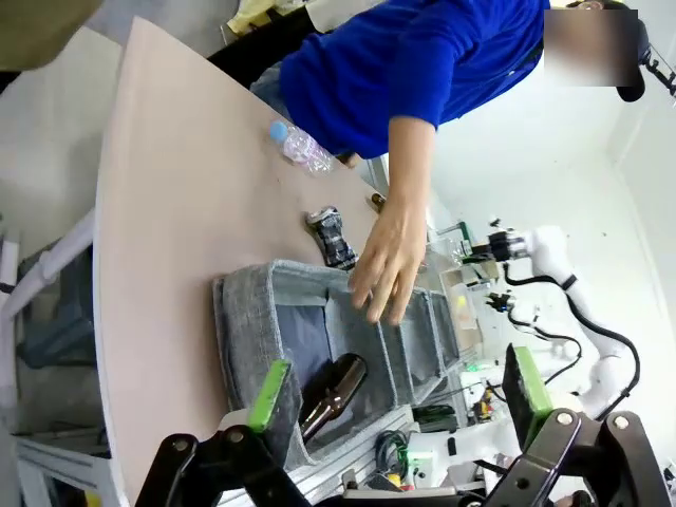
**Depth check: which is nearer the camera, the dark can near (333, 233) or the surface at (464, 157)?
A. the dark can near (333, 233) B. the surface at (464, 157)**
A.

**Depth check: which is nearer the camera, the surface at (174, 370) or the surface at (194, 116)?
A. the surface at (174, 370) B. the surface at (194, 116)**
A.

**Depth check: which is nearer the camera, the surface at (603, 281) or the surface at (319, 368)?
A. the surface at (319, 368) B. the surface at (603, 281)**
A.

**Depth check: which is nearer the camera, the surface at (80, 77) or the surface at (375, 87)?
A. the surface at (375, 87) B. the surface at (80, 77)**
A.

**How far is the dark can near (333, 233) away from the surface at (194, 116)?
A. 17.2 cm B. 30.9 cm**
B.

**How far from the surface at (603, 281) is the surface at (80, 77)?
A. 225.0 cm B. 884.0 cm C. 446.0 cm D. 113.5 cm**
C.

